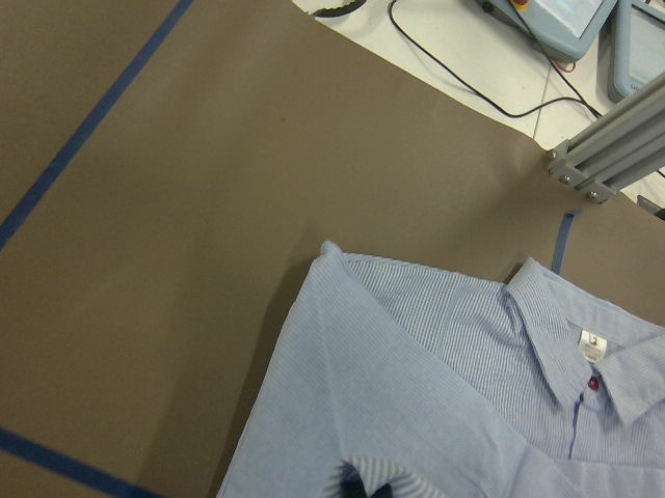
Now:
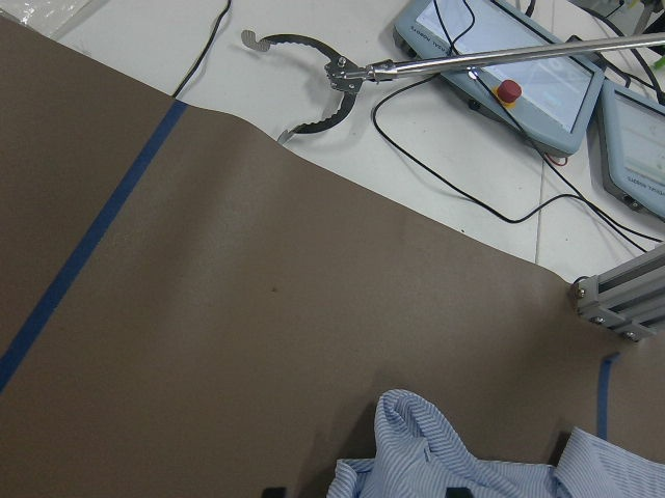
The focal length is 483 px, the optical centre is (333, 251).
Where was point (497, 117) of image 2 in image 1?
[508, 20]
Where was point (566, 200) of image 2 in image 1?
[567, 103]
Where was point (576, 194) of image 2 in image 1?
[578, 98]
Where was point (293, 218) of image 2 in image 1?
[303, 66]
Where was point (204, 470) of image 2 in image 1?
[220, 236]
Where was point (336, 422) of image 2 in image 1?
[326, 222]
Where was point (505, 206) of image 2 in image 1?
[507, 102]
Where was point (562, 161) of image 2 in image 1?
[569, 67]
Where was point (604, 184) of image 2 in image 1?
[608, 92]
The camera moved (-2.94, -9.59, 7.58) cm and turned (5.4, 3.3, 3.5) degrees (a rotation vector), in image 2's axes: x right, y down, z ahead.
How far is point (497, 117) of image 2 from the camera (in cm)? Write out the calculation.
Same point in image 1: (508, 20)
Lens distortion: small
Without the rotation = (508, 20) rotated by (-5.4, -3.3, -3.5) degrees = (459, 68)
Disparity in y = 68 - 117 = -49 px
Pixels from centre = 68 - 251 = -183 px
Depth = (focal length * move down - pixels from centre * move ahead) / disparity = (483 * (-9.59) - (-183) * 7.58) / (-49) = (-4631.97 - (-1387.14)) / (-49) = -3244.83 / (-49) = 66.2 cm
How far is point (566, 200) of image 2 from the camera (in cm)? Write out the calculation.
Same point in image 1: (567, 103)
Lens distortion: small
Without the rotation = (567, 103) rotated by (-5.4, -3.3, -3.5) degrees = (521, 142)
Disparity in y = 142 - 200 = -58 px
Pixels from centre = 142 - 251 = -109 px
Depth = (focal length * move down - pixels from centre * move ahead) / disparity = (483 * (-9.59) - (-109) * 7.58) / (-58) = (-4631.97 - (-826.22)) / (-58) = -3805.75 / (-58) = 65.6 cm
